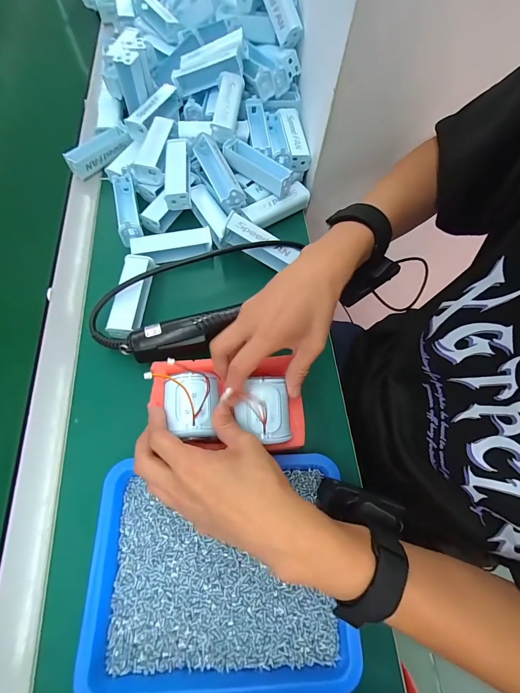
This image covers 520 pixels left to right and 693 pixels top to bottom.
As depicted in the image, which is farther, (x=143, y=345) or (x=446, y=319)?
(x=143, y=345)

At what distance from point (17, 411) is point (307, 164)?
188.9 cm

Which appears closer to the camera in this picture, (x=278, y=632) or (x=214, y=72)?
(x=278, y=632)

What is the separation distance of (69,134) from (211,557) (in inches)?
65.49

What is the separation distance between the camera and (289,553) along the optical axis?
0.667 ft

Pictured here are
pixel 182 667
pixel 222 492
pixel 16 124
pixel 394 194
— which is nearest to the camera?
pixel 222 492

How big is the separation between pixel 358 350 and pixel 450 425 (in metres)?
0.19

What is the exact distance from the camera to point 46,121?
4.047 feet

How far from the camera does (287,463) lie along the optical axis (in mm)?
303

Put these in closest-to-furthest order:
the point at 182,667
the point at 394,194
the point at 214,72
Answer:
the point at 182,667 < the point at 394,194 < the point at 214,72

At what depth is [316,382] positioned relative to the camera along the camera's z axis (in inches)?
13.00

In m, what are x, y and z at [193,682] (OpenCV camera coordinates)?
(-0.051, 0.257, 0.242)

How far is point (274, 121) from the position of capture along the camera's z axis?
48.3cm

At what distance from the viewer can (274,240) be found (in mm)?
395

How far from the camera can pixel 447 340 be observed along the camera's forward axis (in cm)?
29.4

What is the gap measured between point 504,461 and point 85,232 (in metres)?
0.63

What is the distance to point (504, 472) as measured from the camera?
0.25 metres

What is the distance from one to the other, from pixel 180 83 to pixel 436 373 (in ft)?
1.75

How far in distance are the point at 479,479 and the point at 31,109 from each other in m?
1.72

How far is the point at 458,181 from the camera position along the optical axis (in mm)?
286

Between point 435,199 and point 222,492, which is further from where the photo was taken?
point 435,199

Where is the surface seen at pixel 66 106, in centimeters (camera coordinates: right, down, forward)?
(-78.3, -96.7, 127.2)

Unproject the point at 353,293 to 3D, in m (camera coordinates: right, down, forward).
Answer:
(0.096, -0.055, 0.326)
